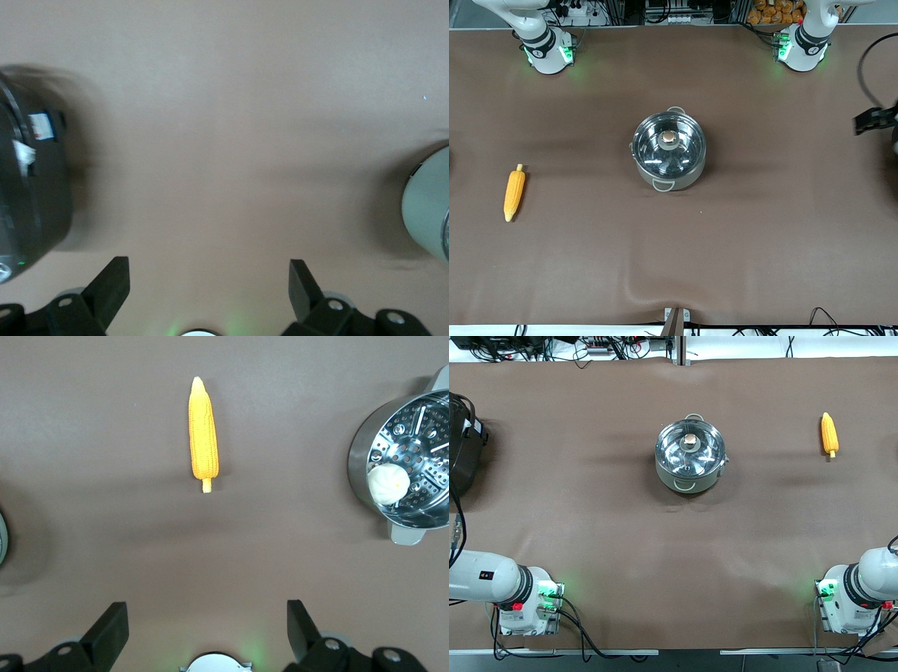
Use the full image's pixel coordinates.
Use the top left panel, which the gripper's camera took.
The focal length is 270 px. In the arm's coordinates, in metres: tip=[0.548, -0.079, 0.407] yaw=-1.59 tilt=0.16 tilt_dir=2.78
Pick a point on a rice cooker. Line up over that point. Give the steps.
Rice cooker: at (28, 203)
Where the gripper would land: (231, 154)
Error right in the picture ≈ -0.331 m
Error up in the picture ≈ -0.050 m
Picture right, in the arm's axes = (cos(yaw), sin(yaw)) = (cos(-1.59), sin(-1.59)) = (-0.019, -1.000)
Picture up, in the arm's axes = (-sin(yaw), cos(yaw)) = (1.000, -0.019)
Move = error right × picture right + error up × picture up = -0.331 × (-0.019, -1.000) + (-0.050) × (1.000, -0.019) = (-0.044, 0.332) m
Goal = tip + move = (0.548, -0.079) + (-0.044, 0.332) = (0.504, 0.253) m
Length of the move = √((-0.044)² + 0.332²) = 0.335 m
Lined up already (within 0.02 m)? 0.335 ≥ 0.02, so no
